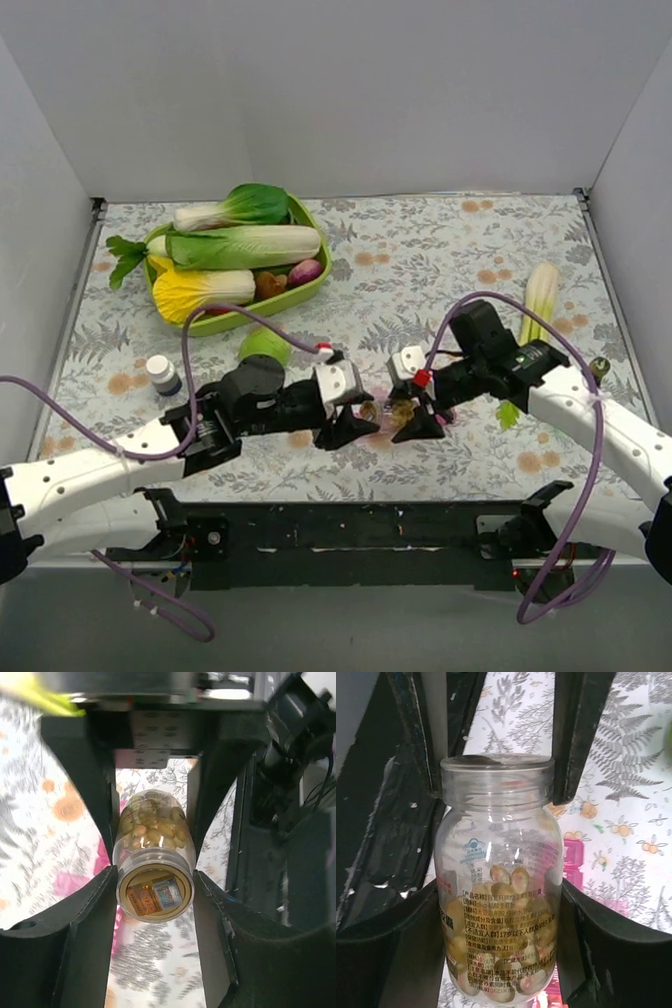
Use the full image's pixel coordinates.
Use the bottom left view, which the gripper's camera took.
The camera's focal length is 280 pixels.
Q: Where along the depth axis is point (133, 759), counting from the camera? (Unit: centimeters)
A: 18.4 centimeters.
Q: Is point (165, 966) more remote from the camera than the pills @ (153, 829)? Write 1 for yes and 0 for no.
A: 1
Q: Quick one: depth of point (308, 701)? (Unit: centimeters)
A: 29.7 centimeters.
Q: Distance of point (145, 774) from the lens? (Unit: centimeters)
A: 42.6 centimeters.
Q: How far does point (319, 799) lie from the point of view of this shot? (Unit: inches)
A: 16.2 inches.
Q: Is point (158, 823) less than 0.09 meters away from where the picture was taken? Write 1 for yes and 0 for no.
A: 0
